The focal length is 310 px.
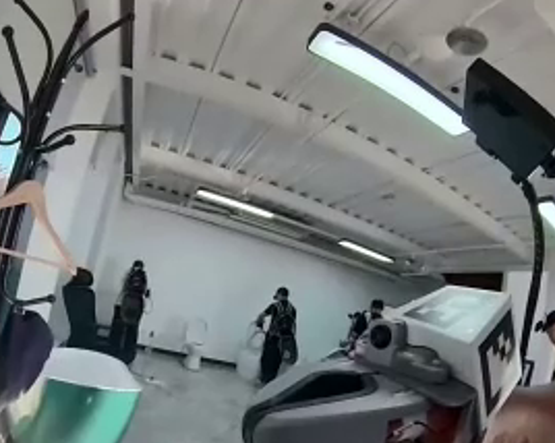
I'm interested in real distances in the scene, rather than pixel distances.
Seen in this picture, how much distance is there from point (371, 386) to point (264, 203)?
14.196 ft

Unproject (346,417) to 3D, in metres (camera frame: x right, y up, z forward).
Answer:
(0.040, -0.097, 0.142)

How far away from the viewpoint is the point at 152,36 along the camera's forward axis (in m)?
2.047

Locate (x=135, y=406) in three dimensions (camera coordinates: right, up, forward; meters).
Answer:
(-0.643, -0.859, 1.181)

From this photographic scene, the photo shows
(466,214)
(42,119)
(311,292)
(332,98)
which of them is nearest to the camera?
(42,119)

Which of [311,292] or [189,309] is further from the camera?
[311,292]

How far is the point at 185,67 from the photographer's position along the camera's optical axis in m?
2.358

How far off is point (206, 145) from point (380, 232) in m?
2.781

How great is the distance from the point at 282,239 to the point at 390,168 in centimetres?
216.8

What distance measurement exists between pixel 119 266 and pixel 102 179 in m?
1.490

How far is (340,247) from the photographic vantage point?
199.86 inches

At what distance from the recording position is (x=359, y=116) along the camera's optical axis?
263.9cm

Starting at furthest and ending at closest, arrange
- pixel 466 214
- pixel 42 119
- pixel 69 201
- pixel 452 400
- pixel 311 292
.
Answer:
pixel 311 292, pixel 466 214, pixel 69 201, pixel 42 119, pixel 452 400

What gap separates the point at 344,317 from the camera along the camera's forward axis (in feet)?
16.164

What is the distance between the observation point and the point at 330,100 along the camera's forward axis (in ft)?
8.260

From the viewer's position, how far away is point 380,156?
297.2cm

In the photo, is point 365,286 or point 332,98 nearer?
point 332,98

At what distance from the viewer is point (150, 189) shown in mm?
4226

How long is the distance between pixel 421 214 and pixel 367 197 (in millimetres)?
732

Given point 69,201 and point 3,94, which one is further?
point 69,201

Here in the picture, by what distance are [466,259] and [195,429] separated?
449.1cm

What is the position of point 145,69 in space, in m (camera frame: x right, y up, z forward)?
(-0.919, 1.191, 2.208)

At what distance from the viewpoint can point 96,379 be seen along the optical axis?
144.0 centimetres
